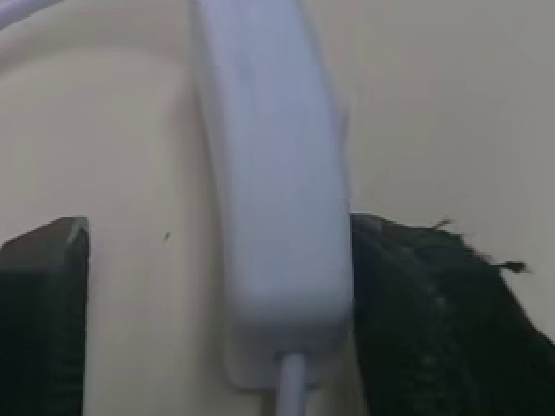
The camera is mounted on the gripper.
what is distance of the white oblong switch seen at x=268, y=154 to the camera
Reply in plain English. Seen from the camera, the white oblong switch seen at x=268, y=154 lies at a depth of 9.6 cm.
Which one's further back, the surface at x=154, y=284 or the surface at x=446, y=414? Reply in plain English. Depth comparison of the surface at x=154, y=284 and the surface at x=446, y=414: the farther is the surface at x=154, y=284.
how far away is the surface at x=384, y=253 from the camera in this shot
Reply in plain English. The camera sees the surface at x=384, y=253 at a depth of 9.4 cm.
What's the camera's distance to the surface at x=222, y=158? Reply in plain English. The depth of the surface at x=222, y=158 is 9.8 cm.
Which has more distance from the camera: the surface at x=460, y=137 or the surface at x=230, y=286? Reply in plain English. Between the surface at x=230, y=286 and the surface at x=460, y=137, the one lying at greater depth is the surface at x=460, y=137.
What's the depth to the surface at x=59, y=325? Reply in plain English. Along the camera's viewing axis, the surface at x=59, y=325 is 8.6 cm out.
